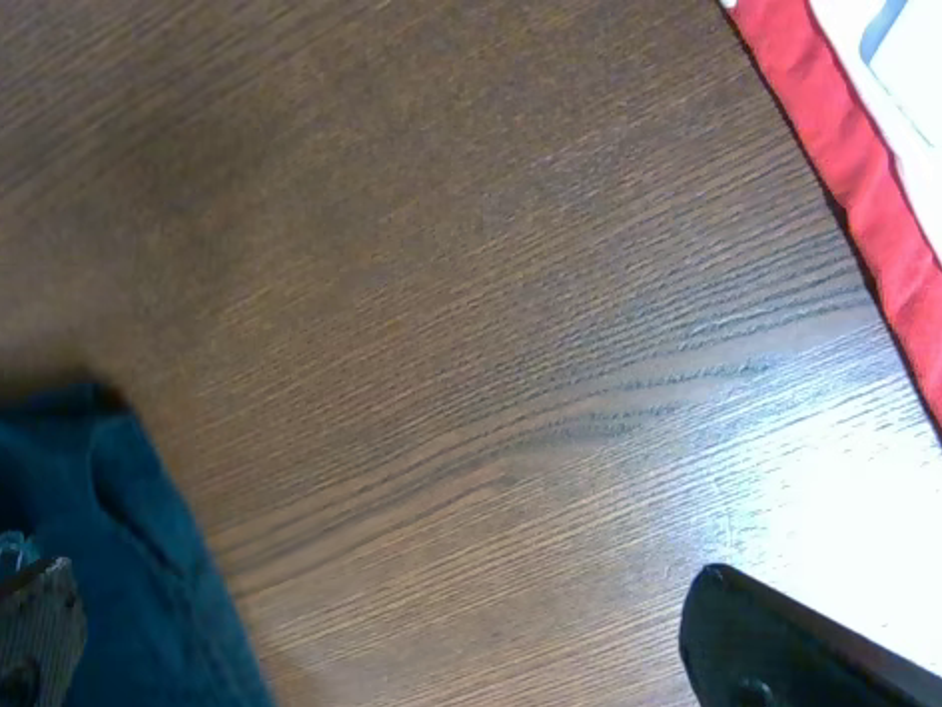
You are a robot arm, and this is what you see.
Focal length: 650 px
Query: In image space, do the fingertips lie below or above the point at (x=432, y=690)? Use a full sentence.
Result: The fingertips appear above the point at (x=432, y=690) in the picture.
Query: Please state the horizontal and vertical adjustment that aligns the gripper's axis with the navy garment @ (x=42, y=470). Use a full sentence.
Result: It's 5.4 in to the left and 3.1 in down in the gripper's frame.
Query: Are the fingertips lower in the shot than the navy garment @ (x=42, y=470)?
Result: Yes.
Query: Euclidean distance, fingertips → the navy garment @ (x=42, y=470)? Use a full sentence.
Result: Measured at the fingertips, my distance to the navy garment @ (x=42, y=470) is 8.5 in.
